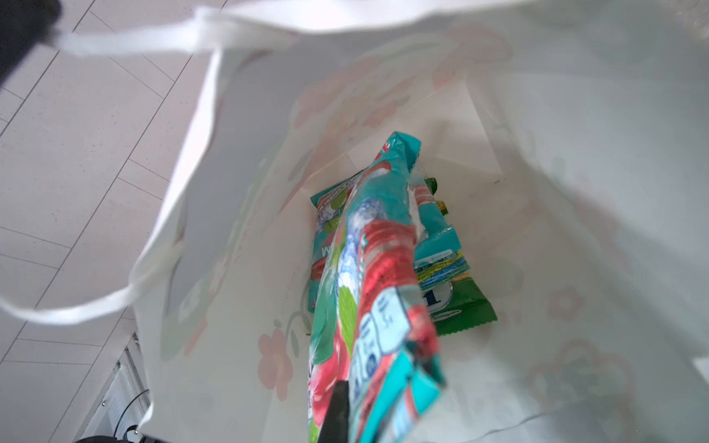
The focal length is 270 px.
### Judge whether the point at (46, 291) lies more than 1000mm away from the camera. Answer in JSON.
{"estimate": false}

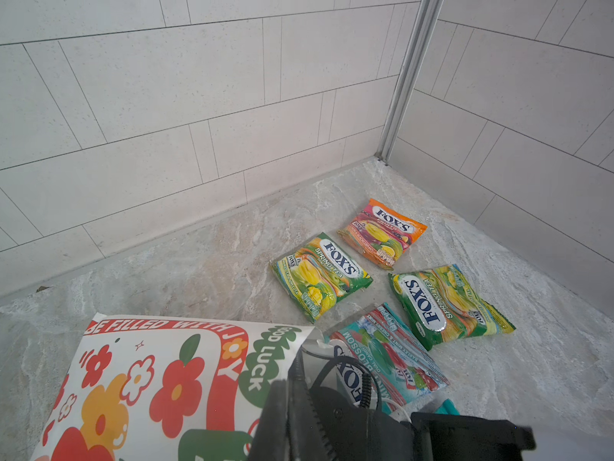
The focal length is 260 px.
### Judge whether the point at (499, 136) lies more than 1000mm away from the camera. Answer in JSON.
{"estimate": false}

